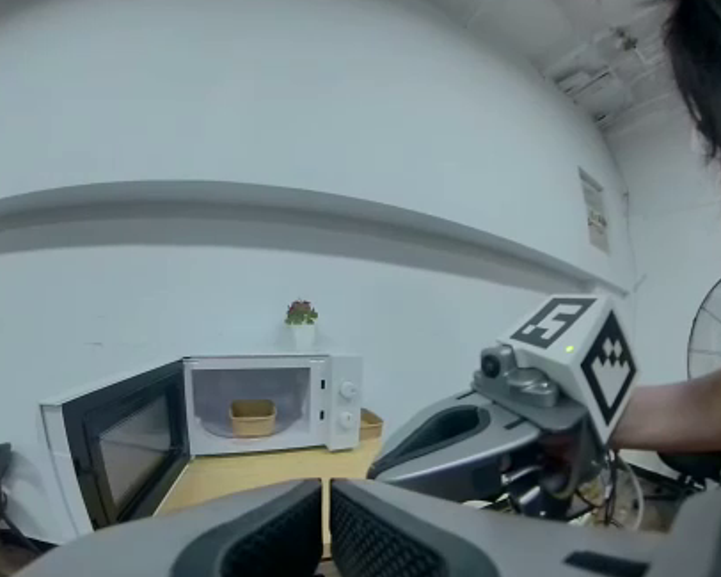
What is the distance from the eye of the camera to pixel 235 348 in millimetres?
832

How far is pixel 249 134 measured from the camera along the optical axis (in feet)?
2.618

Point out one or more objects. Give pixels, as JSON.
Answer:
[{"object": "container", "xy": [251, 414]}]

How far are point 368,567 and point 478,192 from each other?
4.275 ft

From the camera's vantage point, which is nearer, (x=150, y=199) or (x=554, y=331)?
(x=554, y=331)

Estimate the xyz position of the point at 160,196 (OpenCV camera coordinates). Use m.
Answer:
(-0.653, -0.343, 0.756)

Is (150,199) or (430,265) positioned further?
(430,265)

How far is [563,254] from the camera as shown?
54.26 inches

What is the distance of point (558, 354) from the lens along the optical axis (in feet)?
0.456

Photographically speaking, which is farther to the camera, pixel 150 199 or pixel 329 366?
pixel 150 199

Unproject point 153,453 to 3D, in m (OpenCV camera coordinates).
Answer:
(-0.358, 0.277, 0.322)

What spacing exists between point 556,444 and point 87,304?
1181mm

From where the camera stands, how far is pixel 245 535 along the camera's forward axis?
4.5 cm

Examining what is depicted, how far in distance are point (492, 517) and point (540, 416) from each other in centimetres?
10.3

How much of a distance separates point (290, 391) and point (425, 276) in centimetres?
73.1

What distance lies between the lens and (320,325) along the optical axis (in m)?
0.959

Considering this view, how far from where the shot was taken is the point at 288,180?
822 mm

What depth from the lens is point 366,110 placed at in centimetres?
99.0
